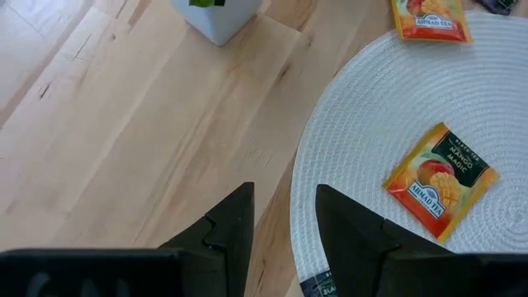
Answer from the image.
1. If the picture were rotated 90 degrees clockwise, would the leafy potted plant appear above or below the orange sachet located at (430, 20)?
above
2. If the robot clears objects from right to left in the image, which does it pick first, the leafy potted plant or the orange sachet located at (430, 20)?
the orange sachet
